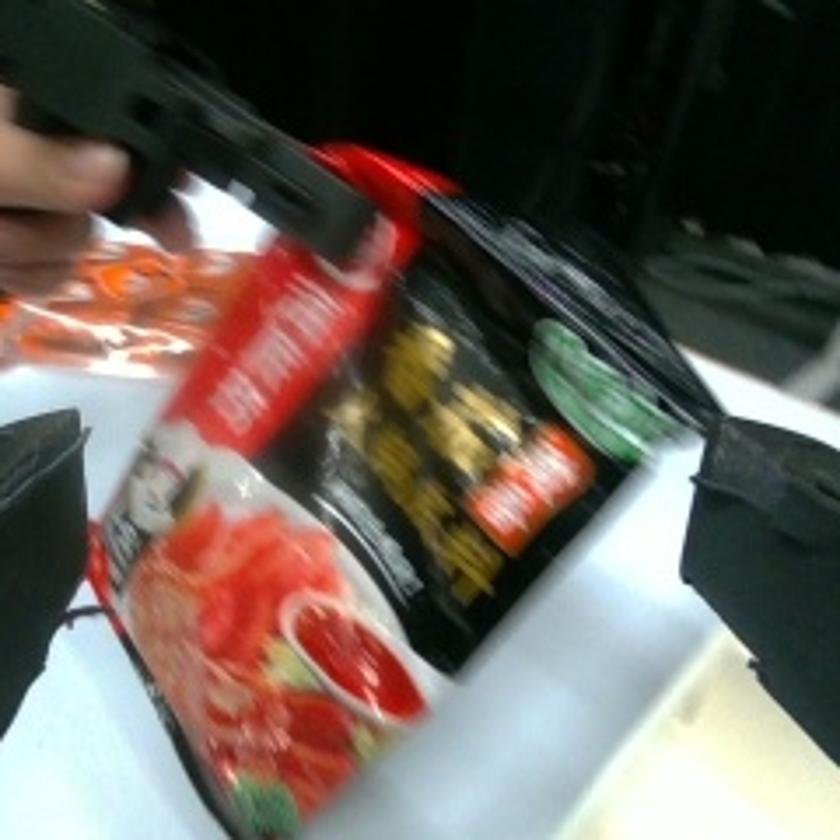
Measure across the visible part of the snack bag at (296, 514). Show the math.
Actual size ≈ 19.0 cm
Opposite edges: (144, 674), (553, 246)
Apparent size = √((553 - 144)² + (674 - 246)²) = 592 px
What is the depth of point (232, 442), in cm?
25.6
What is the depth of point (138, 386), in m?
0.450
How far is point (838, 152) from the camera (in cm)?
183.4
